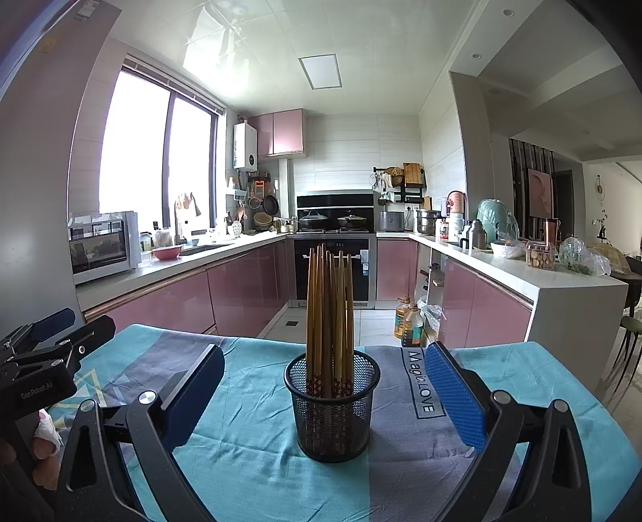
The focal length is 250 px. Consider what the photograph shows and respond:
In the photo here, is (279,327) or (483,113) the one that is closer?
(483,113)

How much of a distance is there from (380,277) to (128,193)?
2.254 metres

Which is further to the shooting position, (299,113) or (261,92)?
(299,113)

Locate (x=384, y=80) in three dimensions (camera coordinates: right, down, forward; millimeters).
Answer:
(558, -1789, 1645)

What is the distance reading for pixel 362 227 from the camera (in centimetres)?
248.8

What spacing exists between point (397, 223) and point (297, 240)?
3.325 ft

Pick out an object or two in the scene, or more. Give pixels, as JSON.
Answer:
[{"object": "black mesh holder", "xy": [332, 406]}]

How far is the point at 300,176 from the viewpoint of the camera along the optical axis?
2775mm

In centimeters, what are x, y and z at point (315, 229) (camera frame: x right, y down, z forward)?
(-7.1, -49.6, 251.2)

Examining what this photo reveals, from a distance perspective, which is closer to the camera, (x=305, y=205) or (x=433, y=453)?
(x=433, y=453)

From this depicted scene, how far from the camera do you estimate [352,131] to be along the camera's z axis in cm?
254.6

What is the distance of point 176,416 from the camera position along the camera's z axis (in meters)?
0.063

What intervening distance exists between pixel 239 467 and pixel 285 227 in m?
2.643

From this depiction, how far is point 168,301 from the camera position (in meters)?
0.839

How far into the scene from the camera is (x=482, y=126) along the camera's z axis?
4.262 ft

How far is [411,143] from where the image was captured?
2479 mm

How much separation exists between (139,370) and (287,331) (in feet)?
5.796

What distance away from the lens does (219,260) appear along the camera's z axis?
1264mm
